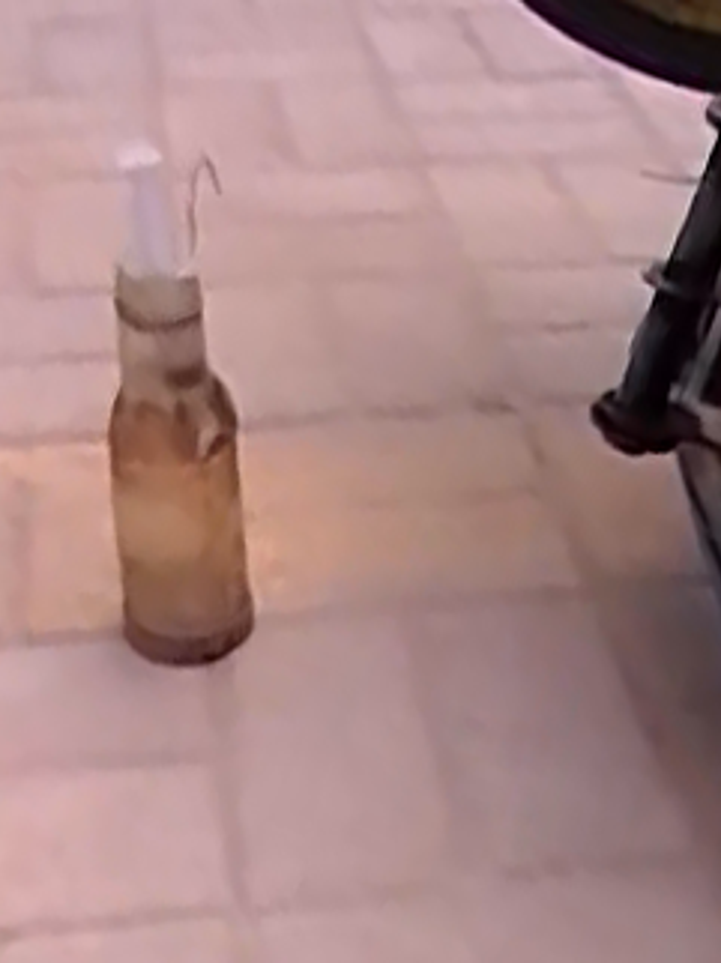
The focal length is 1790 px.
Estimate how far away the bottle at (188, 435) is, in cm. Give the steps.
Opposite edges: (148, 142), (188, 665)
Physical size ≈ 22.3 cm
Size in pixels = √((188 - 148)² + (665 - 142)²) = 525 px
Distance from the camera = focal length · physical size / size in pixels = 1790 · 22.3 / 525 = 76.0 cm
